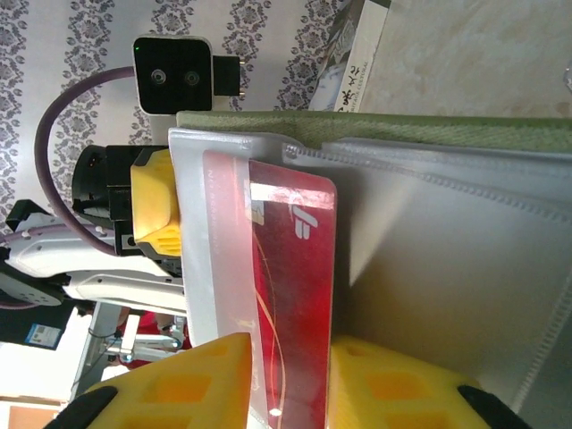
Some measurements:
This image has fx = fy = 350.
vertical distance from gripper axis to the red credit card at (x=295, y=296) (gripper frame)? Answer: up by 0.020 m
